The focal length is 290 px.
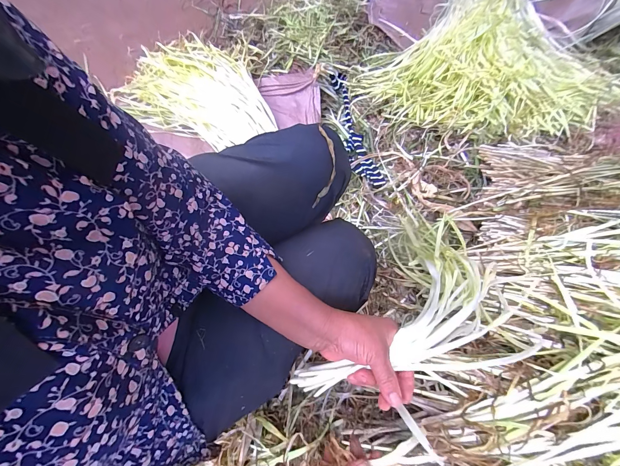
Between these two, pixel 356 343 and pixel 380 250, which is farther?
pixel 380 250

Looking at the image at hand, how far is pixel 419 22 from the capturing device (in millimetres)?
866

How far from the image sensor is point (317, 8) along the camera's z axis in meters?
0.970

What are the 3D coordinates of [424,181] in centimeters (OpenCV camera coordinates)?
(26.7, -12.1, 66.6)

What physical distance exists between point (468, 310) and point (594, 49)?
3.376 feet

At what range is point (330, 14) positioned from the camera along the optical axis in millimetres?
945

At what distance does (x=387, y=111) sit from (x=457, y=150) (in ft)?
0.672

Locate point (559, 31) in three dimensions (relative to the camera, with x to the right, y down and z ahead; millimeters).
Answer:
(687, -553, 785)

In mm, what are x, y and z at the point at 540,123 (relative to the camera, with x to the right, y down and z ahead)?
(560, -266, 694)

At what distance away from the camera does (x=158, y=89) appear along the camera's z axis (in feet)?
2.667

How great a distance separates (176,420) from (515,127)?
34.70 inches

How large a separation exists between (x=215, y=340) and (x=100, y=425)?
140 millimetres

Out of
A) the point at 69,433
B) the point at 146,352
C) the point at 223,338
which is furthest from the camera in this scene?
the point at 223,338

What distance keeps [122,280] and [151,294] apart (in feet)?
0.146

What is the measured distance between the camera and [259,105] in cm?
75.2

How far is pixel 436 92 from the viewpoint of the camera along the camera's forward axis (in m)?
0.738

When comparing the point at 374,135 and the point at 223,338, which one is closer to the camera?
the point at 223,338

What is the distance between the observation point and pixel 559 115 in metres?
0.685

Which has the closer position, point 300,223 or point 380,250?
point 300,223

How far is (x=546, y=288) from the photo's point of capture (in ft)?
1.448

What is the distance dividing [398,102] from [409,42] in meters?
0.259

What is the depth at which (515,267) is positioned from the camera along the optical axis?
476 mm

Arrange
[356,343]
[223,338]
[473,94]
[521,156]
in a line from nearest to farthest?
1. [356,343]
2. [223,338]
3. [521,156]
4. [473,94]
